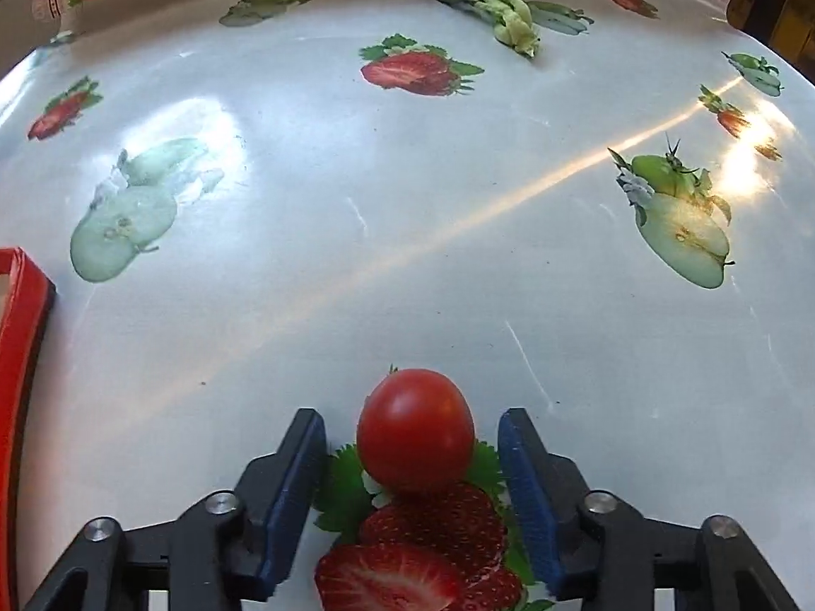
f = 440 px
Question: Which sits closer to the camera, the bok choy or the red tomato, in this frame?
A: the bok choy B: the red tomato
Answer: B: the red tomato

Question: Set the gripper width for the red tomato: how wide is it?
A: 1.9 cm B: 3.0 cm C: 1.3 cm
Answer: B: 3.0 cm

